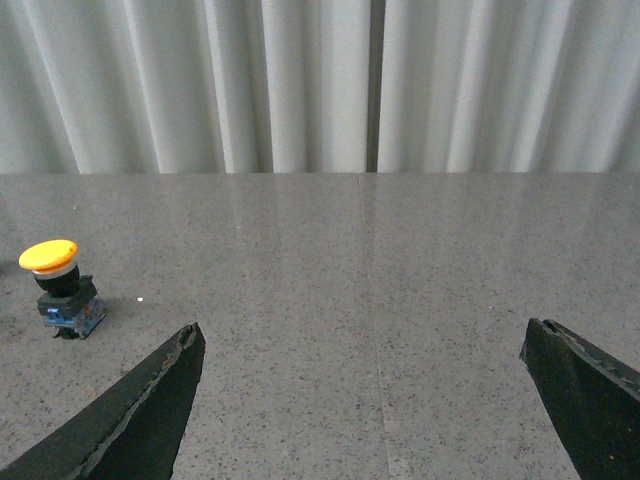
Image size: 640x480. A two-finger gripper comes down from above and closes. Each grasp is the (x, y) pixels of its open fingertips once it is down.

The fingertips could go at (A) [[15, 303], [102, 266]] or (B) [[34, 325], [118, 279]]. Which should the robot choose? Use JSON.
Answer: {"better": "A", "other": "misses"}

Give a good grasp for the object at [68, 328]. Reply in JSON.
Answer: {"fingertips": [[17, 297], [101, 269]]}

